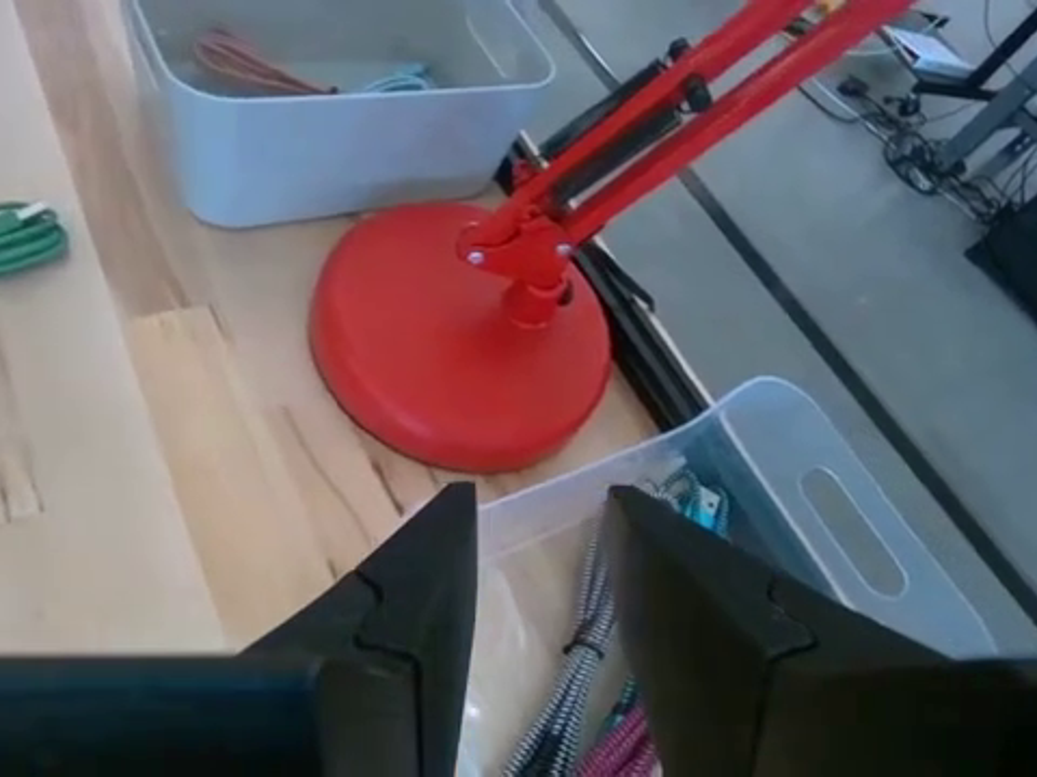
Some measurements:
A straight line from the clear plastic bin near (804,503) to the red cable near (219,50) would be 37cm long.
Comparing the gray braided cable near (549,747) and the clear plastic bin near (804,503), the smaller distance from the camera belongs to the gray braided cable.
